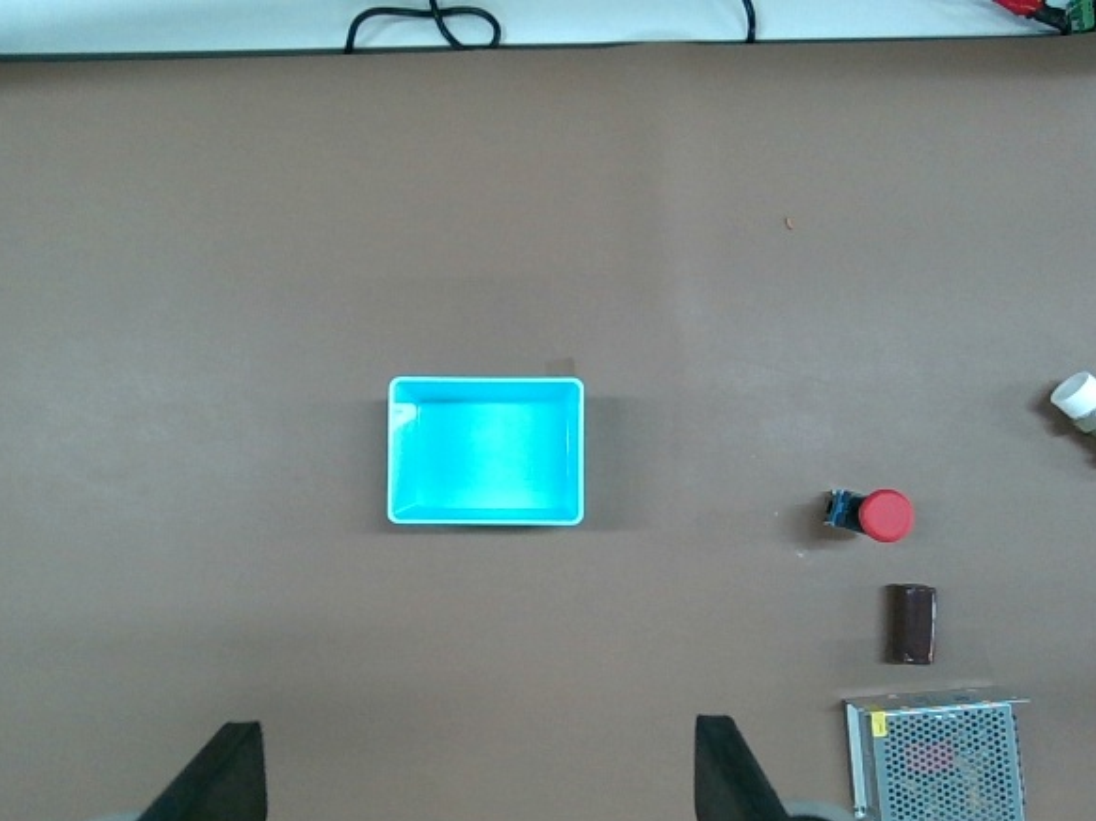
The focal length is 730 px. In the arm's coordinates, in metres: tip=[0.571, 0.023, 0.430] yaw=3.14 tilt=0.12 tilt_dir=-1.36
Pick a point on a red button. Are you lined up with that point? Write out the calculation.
Red button: at (886, 513)
Spot straight below the gripper: (533, 552)
Offset right in the picture ≈ 0.256 m
Offset up in the picture ≈ 0.029 m
Picture right, in the arm's axes = (cos(yaw), sin(yaw)) = (cos(3.14), sin(3.14)) = (-1.000, 0.002)
Picture up, in the arm's axes = (-sin(yaw), cos(yaw)) = (-0.002, -1.000)
Move = offset right · picture right + offset up · picture up = 0.256 · (-1.000, 0.002) + 0.029 · (-0.002, -1.000) = (-0.256, -0.028) m
Goal = tip + move = (0.571, 0.023) + (-0.256, -0.028) = (0.315, -0.005) m
Distance to move = √((-0.256)² + (-0.028)²) = 0.258 m
Lined up (within 0.02 m)? 0.258 ≥ 0.02, so no
